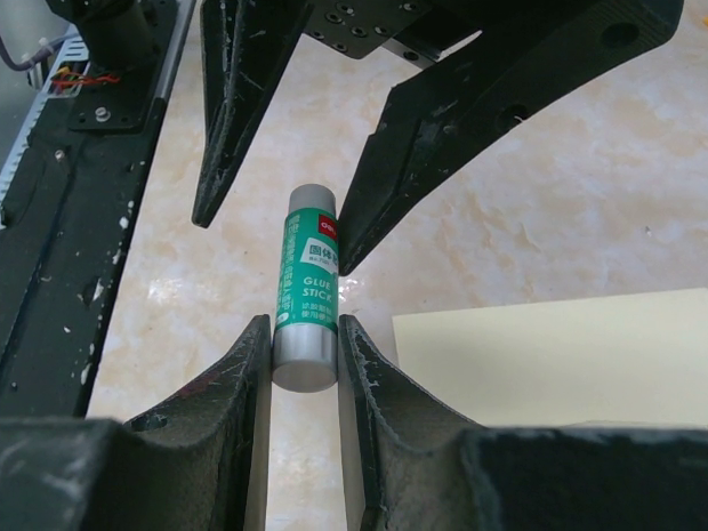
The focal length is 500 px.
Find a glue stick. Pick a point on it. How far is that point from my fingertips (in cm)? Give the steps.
Where the fingertips would meet: at (308, 328), depth ≈ 14.9 cm
Glue stick: at (308, 314), depth ≈ 14.1 cm
Forward = object depth - fingertip depth = 14.1 - 14.9 = -0.8 cm
Right of the fingertips ≈ 0.0 cm
Down from the fingertips ≈ -0.5 cm
Distance = sqrt(forward^2 + right^2 + down^2) = sqrt((-0.8)^2 + 0.0^2 + (-0.5)^2) = 0.9 cm
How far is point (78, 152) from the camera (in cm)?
43.9
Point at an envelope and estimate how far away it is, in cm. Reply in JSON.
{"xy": [628, 360], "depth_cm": 31.9}
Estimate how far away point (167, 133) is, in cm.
44.9
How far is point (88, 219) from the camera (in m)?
0.402
